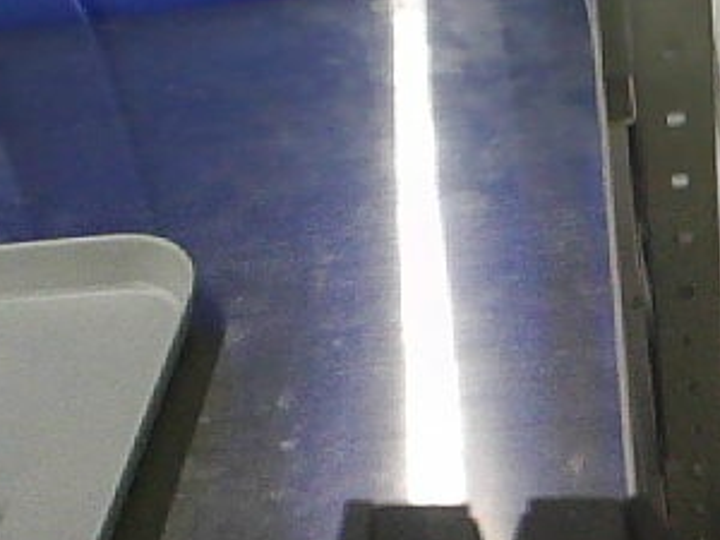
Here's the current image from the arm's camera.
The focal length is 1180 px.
Operator: depth from camera for the spot at (x=404, y=265)
Robot: 385 millimeters
Operator: the depth at the spot at (x=615, y=445)?
Robot: 307 millimeters
Operator: Report the depth value at the spot at (x=234, y=152).
Robot: 462 millimeters
Operator: Depth to the spot at (x=531, y=524), please.
Robot: 107 millimeters
Operator: Which object lies further away from the lens, the spot at (x=392, y=73) or the spot at (x=526, y=246)?
Robot: the spot at (x=392, y=73)
Operator: What distance is the spot at (x=411, y=10) from the camera at?
Robot: 521 millimeters
Operator: The spot at (x=526, y=246) and the spot at (x=531, y=524): distance?
Robot: 275 millimeters
Operator: Roughly how far is the spot at (x=411, y=10) from the spot at (x=392, y=73) in the actual scene?
Robot: 52 millimeters
